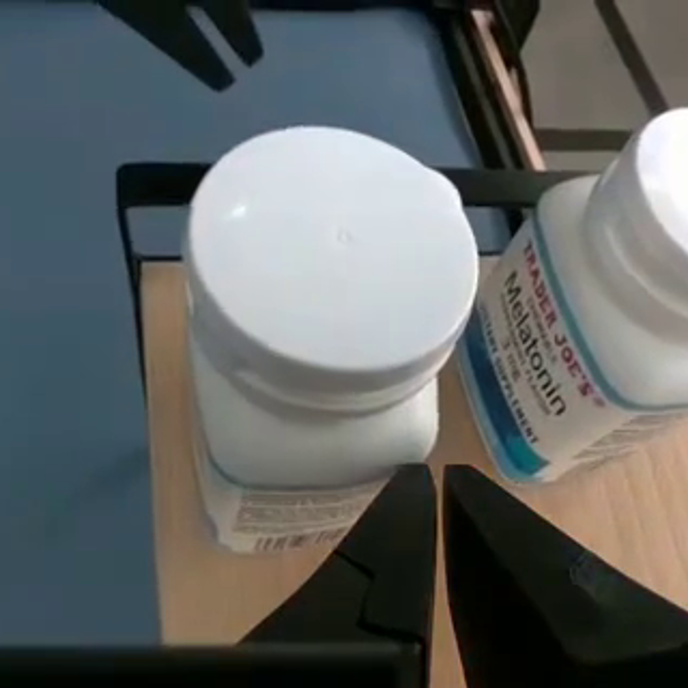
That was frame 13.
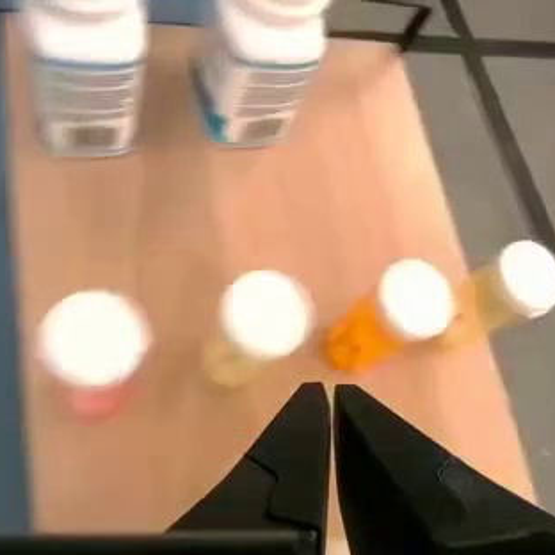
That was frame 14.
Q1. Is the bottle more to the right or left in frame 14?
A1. Left.

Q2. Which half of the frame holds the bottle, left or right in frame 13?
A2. Right.

